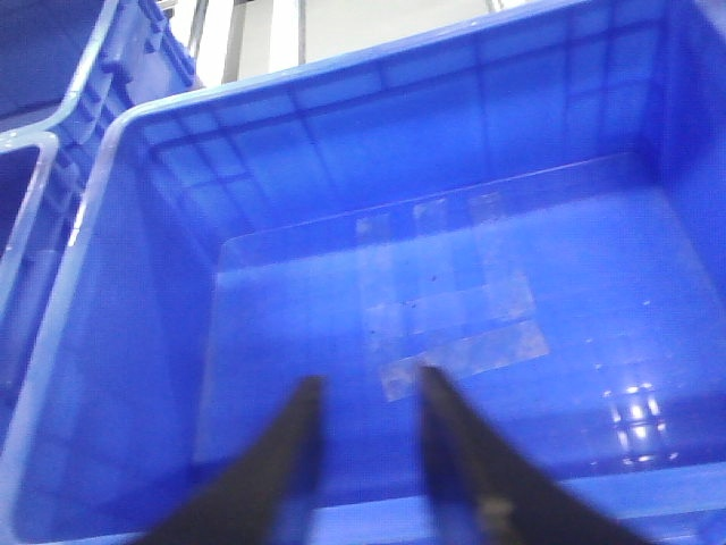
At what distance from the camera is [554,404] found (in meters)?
0.391

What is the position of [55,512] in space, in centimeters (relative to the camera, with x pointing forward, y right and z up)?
(29.1, -15.7, -13.1)

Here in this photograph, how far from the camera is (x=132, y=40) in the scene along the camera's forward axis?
579 mm

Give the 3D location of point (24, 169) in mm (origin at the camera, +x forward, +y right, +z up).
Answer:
(469, -279, 75)

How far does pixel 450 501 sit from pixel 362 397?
356 millimetres

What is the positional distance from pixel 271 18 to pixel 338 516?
797 millimetres

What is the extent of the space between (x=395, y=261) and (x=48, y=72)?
0.583 m

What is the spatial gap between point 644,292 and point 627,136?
141mm

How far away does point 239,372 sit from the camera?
0.468 metres

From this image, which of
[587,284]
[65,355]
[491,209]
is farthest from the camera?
[491,209]

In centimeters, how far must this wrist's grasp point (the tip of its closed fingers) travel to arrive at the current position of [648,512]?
14.6

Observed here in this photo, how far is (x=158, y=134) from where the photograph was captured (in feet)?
1.464

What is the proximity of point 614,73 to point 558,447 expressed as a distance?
10.90 inches

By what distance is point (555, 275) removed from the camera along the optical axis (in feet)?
1.463

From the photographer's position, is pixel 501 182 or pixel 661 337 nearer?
pixel 661 337

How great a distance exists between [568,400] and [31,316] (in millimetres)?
366

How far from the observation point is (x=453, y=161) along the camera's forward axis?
484 mm

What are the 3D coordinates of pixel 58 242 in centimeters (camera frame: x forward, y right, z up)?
(41.4, -22.1, 1.3)

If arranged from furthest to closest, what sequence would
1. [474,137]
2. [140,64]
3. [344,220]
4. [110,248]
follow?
[140,64], [344,220], [474,137], [110,248]

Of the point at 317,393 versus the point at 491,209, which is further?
the point at 491,209

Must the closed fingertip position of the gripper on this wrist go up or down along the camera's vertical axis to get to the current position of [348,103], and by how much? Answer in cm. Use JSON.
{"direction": "up", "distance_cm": 15.1}

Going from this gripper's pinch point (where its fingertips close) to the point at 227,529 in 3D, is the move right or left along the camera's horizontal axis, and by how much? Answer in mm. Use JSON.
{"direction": "left", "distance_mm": 18}

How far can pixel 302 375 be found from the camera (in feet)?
1.487

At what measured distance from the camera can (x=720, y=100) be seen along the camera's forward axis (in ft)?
1.138

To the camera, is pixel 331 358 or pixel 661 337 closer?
pixel 661 337

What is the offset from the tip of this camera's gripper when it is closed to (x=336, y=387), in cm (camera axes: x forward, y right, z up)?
(32.4, -2.1, -6.9)

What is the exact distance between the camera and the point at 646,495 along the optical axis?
20.7 cm
